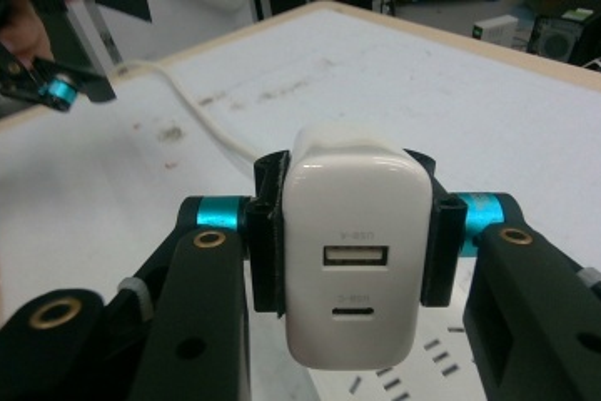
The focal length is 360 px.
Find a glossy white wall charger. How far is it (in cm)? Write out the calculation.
Position in the image: (358, 187)
Edges: (284, 246), (424, 246)
Apparent size = 424 - 284 = 140 px
Real size ≈ 3.3 cm
Distance = focal length · real size / apparent size = 360 · 3.3 / 140 = 8.5 cm
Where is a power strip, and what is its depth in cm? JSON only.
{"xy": [436, 375], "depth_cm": 15.6}
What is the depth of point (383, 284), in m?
0.09
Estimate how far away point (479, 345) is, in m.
0.08
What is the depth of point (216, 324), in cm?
5.4
